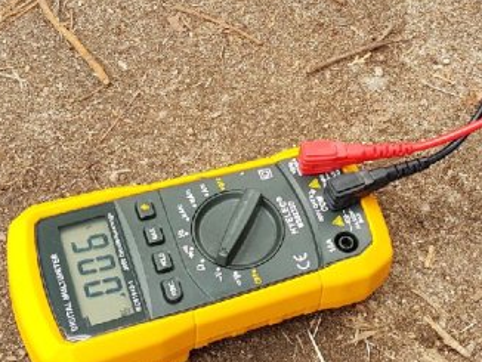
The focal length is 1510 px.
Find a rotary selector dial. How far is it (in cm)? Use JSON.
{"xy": [237, 229], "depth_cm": 72.9}
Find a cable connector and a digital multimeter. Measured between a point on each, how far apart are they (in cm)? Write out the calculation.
Cable connector: pixel (346, 154), depth ≈ 75.1 cm
Digital multimeter: pixel (182, 268), depth ≈ 72.2 cm
Difference in the image plane ≈ 9.4 cm
Depth difference = 75.1 - 72.2 = 2.9 cm
Distance = √(difference in the image plane² + depth difference²) = √(9.4² + 2.9²) = 9.8 cm
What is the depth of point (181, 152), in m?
0.82
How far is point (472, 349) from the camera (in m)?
0.77
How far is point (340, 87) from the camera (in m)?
0.85
